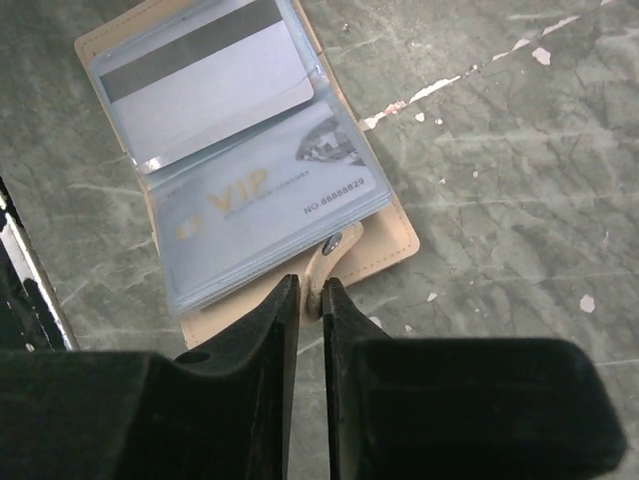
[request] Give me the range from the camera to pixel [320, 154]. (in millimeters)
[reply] Close to 158mm.
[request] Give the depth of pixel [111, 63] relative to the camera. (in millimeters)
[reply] Pixel [111, 63] sits about 176mm away.
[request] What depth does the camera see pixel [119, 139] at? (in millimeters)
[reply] Roughly 188mm from the viewpoint.
